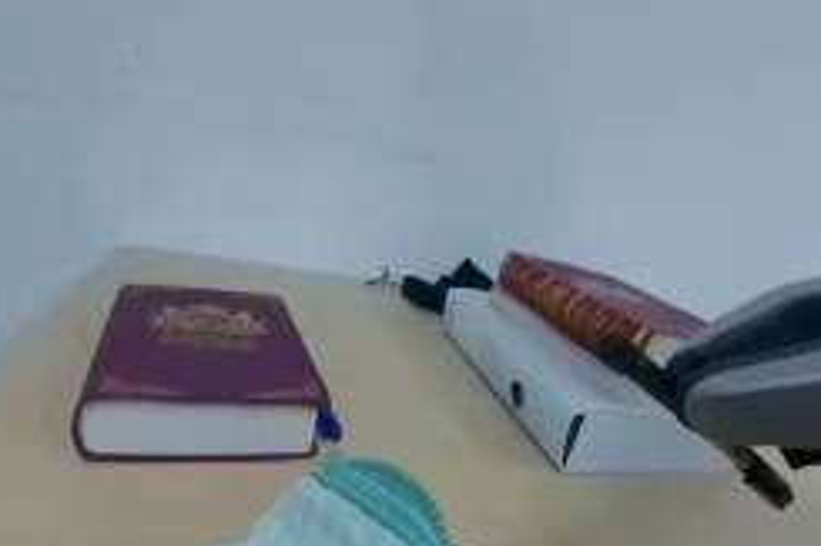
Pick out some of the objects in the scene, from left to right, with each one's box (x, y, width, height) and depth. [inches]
red book: [74, 285, 254, 174]; 12.3 in
white box: [442, 288, 289, 188]; 14.9 in
red book: [499, 251, 205, 111]; 18.5 in

